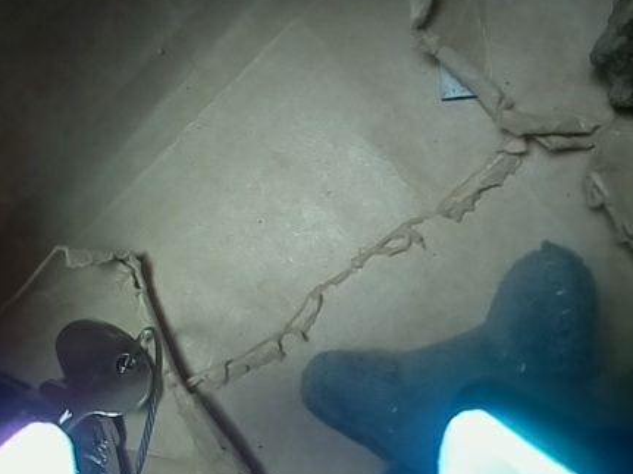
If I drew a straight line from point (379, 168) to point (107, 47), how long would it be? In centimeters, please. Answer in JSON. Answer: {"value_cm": 8.0}
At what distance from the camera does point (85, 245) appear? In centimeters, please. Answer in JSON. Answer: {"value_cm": 13.5}
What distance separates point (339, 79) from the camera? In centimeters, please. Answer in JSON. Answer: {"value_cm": 12.7}
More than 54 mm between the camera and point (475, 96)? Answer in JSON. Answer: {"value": true}
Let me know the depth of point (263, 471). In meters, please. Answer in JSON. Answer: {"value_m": 0.118}
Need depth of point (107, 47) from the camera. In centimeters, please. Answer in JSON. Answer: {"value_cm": 12.6}
